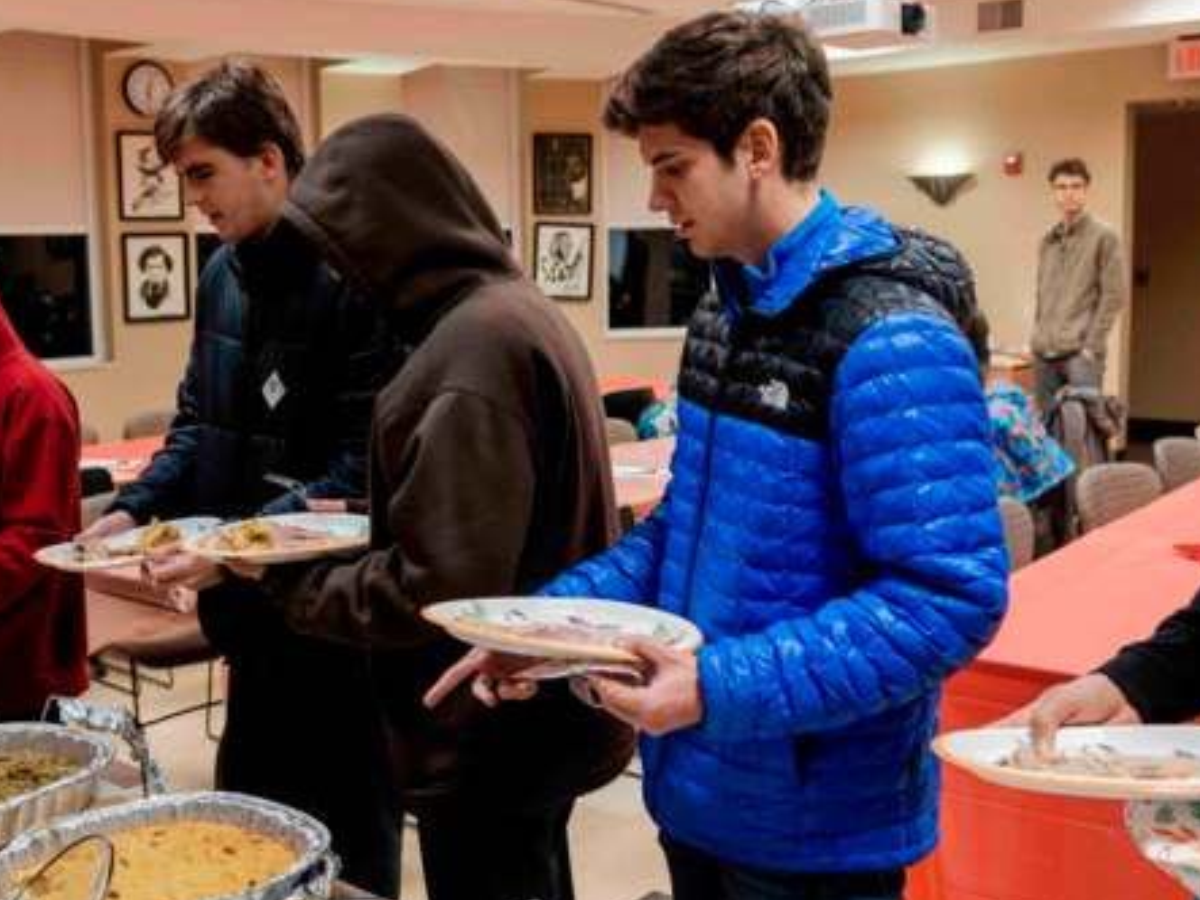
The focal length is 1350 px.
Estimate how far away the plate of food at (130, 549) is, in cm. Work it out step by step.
Edges: (37, 551), (213, 530)
Real size ≈ 25.8 cm
Size in pixels = √((213 − 37)² + (551 − 530)²) = 177 px
Depth = focal length × real size / size in pixels = 1350 × 25.8 / 177 = 196.8 cm
